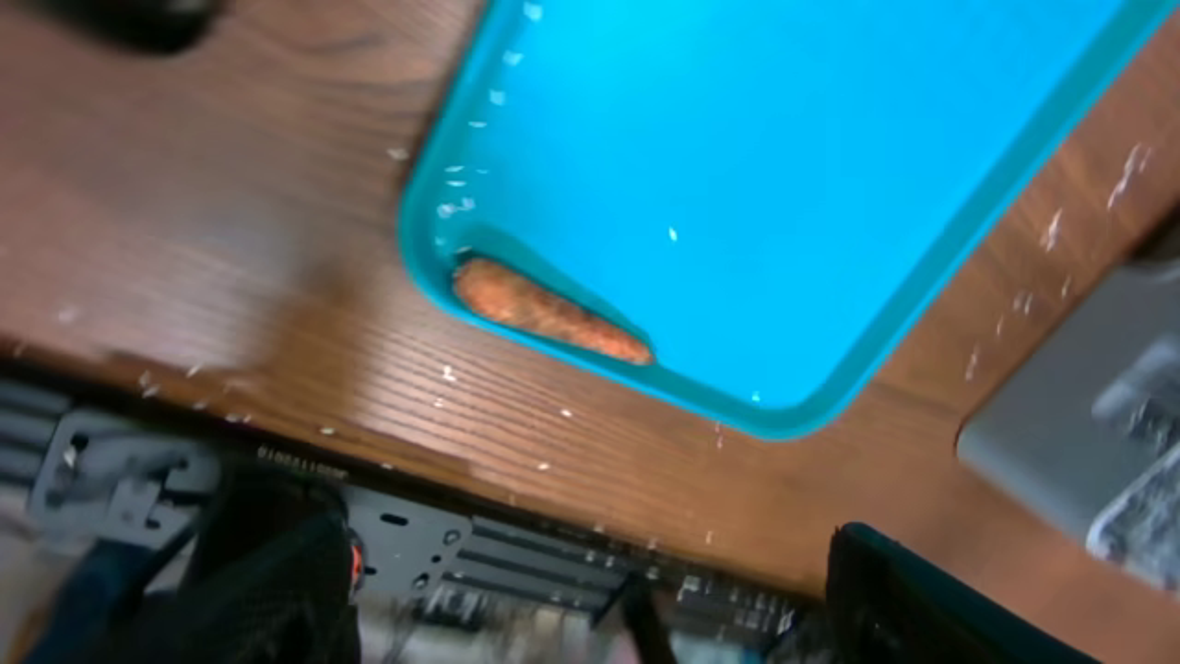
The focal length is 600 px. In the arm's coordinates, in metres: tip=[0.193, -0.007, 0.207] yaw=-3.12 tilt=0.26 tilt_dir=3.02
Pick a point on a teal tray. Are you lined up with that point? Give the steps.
Teal tray: pixel (740, 165)
Spot straight below the gripper: (472, 192)
Error right in the image ≈ 0.137 m
Error up in the image ≈ 0.006 m
Image right, in the arm's axes = (cos(yaw), sin(yaw)) = (cos(-3.12), sin(-3.12)) = (-1.000, -0.022)
Image up, in the arm's axes = (-sin(yaw), cos(yaw)) = (0.022, -1.000)
Move = error right × image right + error up × image up = 0.137 × (-1.000, -0.022) + 0.006 × (0.022, -1.000) = (-0.137, -0.009) m
Goal = tip + move = (0.193, -0.007) + (-0.137, -0.009) = (0.056, -0.016) m
Length of the move = √((-0.137)² + (-0.009)²) = 0.137 m
Lined up (within 0.02 m)? 0.137 ≥ 0.02, so no
